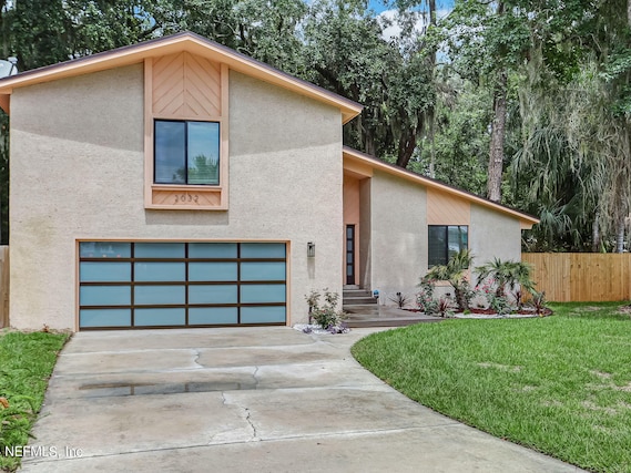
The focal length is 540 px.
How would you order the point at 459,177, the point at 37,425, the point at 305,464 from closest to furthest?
the point at 305,464
the point at 37,425
the point at 459,177

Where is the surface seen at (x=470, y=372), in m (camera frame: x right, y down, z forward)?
(1.97, 1.73, 6.85)

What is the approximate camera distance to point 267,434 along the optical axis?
4.87 m

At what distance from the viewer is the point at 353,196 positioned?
15.1m

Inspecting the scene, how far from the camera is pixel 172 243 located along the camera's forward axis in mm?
11606

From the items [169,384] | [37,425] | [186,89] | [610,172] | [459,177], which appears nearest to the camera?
[37,425]

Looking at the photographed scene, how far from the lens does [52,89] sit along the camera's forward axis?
10.8 meters

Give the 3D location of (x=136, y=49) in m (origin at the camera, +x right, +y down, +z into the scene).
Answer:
(-3.55, -3.72, 10.72)

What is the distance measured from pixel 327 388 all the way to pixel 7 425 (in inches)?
136

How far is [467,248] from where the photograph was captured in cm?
1507

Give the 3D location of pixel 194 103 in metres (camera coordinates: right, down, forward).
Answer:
(-2.58, -2.84, 11.51)

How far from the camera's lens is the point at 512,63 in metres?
14.4

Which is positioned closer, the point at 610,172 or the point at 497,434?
the point at 497,434

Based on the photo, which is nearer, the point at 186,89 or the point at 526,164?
the point at 186,89

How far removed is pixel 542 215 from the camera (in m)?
18.9

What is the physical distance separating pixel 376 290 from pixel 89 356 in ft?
25.1

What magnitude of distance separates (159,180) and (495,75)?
11.9 meters

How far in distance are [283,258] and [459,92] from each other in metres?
13.5

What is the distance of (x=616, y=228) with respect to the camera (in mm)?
14907

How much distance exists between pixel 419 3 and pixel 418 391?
1917 cm

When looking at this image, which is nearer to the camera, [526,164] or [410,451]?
[410,451]

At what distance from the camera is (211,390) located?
6.45m

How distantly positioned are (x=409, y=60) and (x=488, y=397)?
1682 cm
